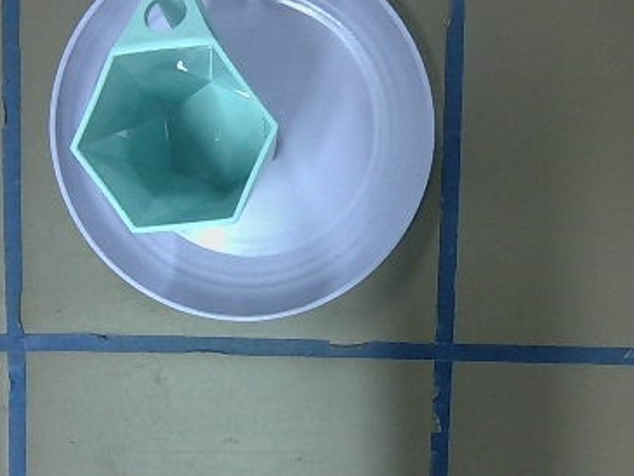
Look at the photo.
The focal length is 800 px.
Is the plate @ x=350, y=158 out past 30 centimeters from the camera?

yes

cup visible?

yes

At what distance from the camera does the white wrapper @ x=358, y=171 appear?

no white wrapper visible

